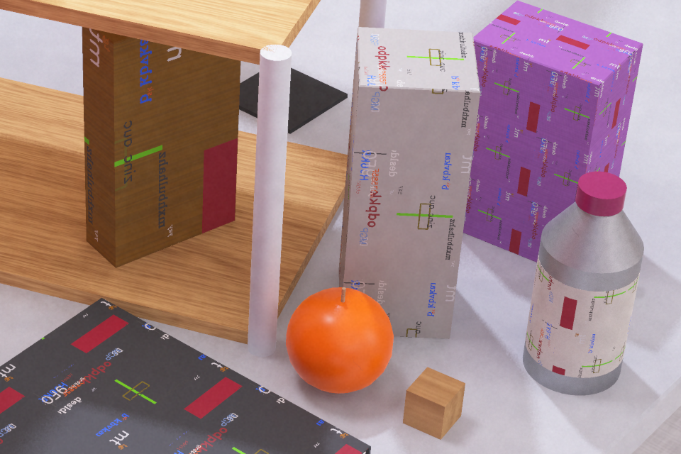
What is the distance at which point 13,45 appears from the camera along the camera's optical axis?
60.01 inches

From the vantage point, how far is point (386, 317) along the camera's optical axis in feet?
3.905

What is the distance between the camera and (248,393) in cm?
116.9

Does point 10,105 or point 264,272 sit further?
point 10,105

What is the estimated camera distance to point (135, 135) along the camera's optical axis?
122.5cm

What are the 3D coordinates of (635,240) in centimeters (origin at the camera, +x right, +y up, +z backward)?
(18.3, -0.8, -117.2)

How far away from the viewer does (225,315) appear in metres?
1.243

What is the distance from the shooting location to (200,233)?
1312 mm

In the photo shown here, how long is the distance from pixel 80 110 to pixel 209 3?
314 millimetres

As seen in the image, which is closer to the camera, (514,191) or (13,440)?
(13,440)

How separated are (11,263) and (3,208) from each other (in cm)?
6.4

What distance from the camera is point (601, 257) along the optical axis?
1157mm

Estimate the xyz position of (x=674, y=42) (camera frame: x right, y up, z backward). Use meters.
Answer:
(0.282, 0.156, -1.596)

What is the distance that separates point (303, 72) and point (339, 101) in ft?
0.170

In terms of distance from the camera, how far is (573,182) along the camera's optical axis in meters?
1.277

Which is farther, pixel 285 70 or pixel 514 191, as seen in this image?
pixel 514 191

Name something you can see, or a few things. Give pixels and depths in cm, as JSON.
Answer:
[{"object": "box", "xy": [156, 144], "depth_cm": 124.1}, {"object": "block", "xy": [433, 403], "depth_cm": 116.0}]

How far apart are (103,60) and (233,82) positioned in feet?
0.338
